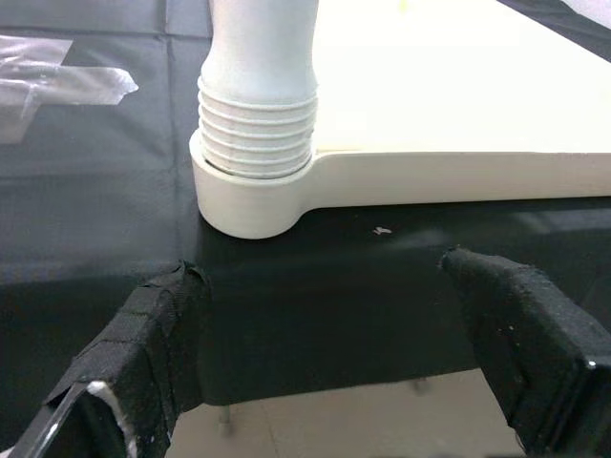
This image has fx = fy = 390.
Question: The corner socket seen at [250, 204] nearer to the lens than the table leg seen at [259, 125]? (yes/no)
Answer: no

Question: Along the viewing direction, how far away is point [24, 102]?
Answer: about 24.7 centimeters

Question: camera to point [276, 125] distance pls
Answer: about 14.7 centimeters

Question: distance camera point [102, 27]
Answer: about 34.3 centimeters

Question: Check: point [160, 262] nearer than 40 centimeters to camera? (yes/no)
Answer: yes

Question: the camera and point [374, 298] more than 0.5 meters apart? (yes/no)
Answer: no

